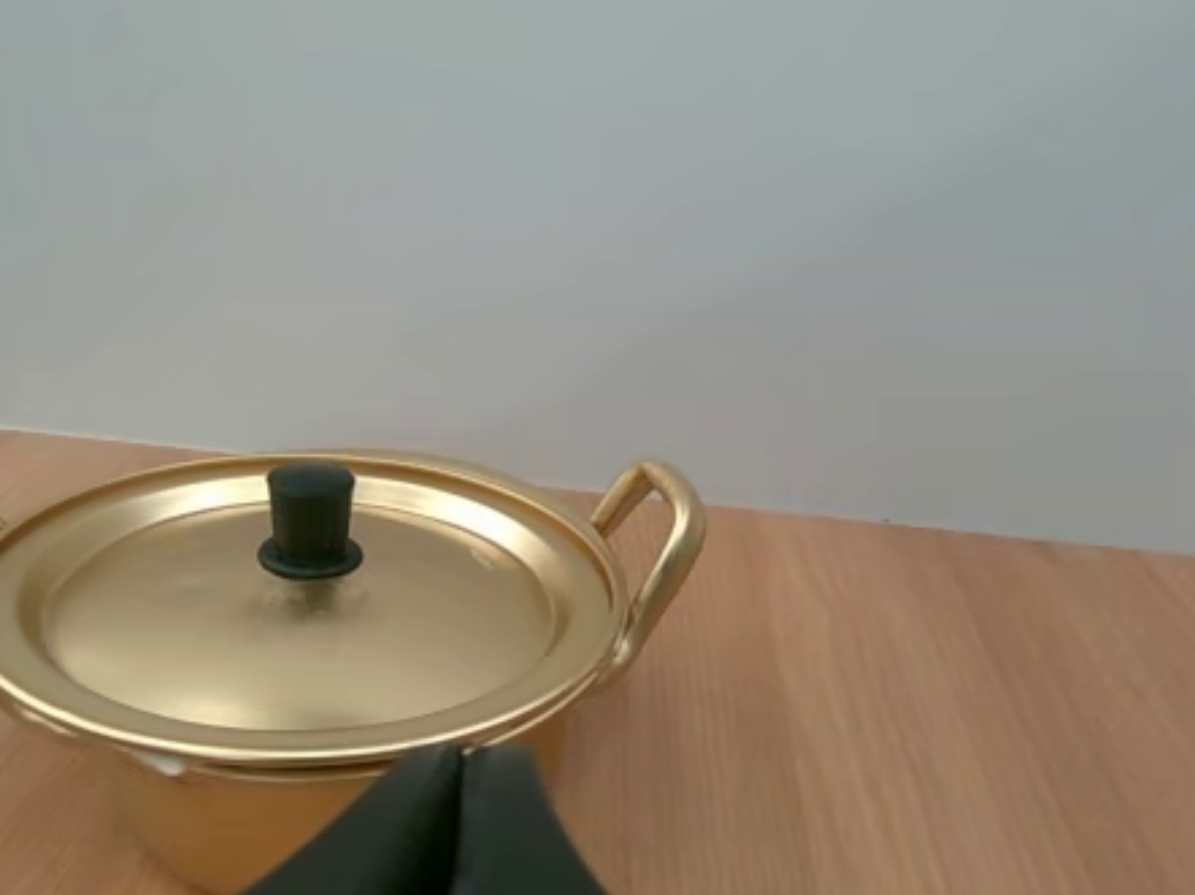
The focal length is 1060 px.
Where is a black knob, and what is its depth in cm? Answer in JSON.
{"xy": [309, 520], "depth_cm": 27.9}
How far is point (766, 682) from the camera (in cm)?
38.4
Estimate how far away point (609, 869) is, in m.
0.300
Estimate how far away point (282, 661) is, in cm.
25.1
